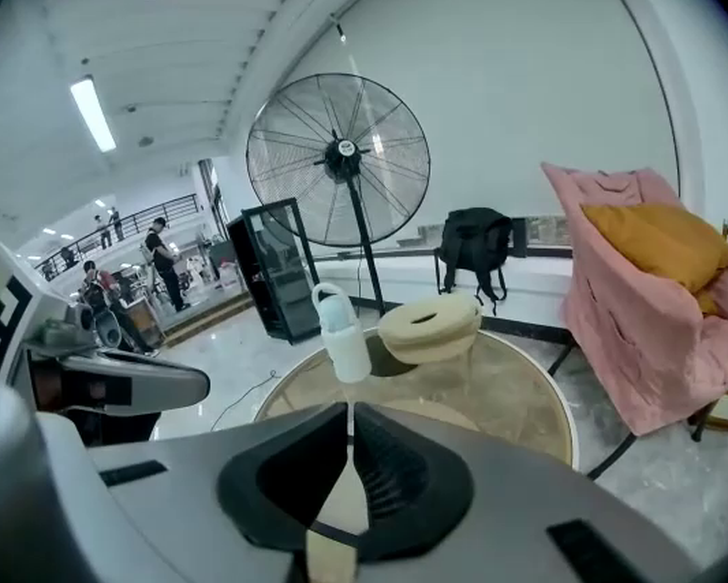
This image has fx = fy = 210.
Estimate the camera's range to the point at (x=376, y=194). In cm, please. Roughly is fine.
85 centimeters

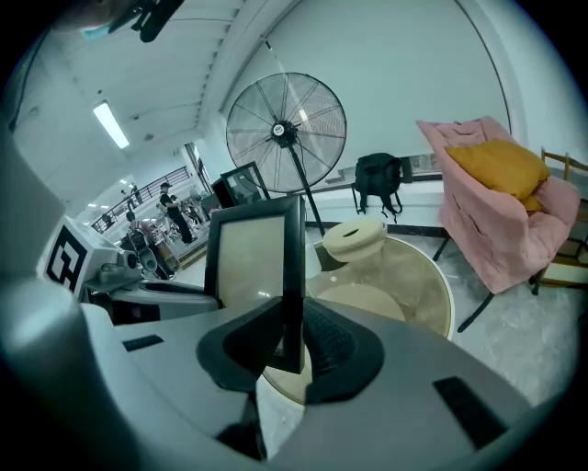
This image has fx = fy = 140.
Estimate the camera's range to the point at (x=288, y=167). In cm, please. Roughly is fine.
93 centimeters

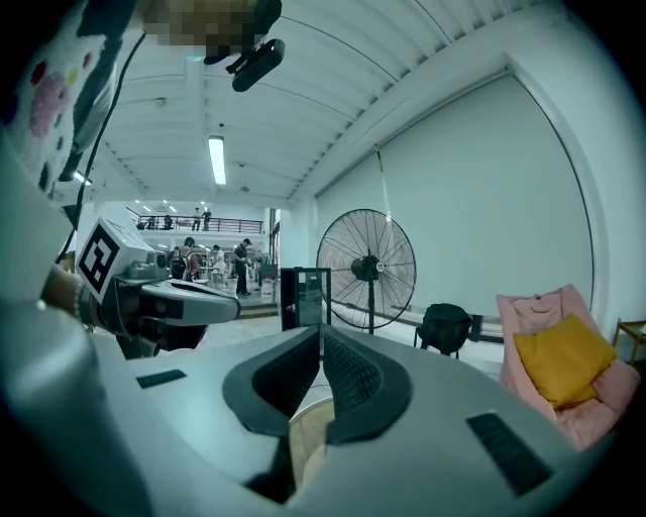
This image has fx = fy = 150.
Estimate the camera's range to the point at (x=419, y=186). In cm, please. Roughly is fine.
131 centimeters

